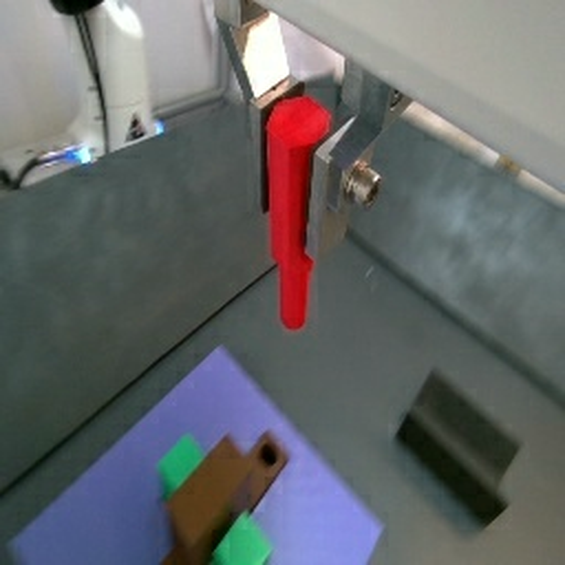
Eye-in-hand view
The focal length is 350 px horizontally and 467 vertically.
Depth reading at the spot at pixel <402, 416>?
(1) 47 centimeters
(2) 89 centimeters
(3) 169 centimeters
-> (1) 47 centimeters
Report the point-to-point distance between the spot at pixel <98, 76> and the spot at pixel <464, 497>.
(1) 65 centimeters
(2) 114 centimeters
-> (1) 65 centimeters
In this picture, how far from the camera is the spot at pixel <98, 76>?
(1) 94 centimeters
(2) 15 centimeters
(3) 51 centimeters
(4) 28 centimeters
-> (3) 51 centimeters
